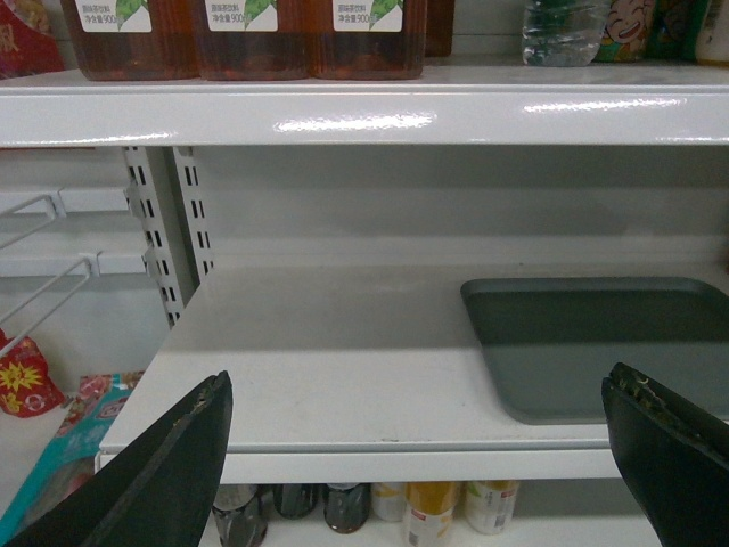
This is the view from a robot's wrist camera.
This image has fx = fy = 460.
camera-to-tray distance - 504 mm
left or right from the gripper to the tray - right
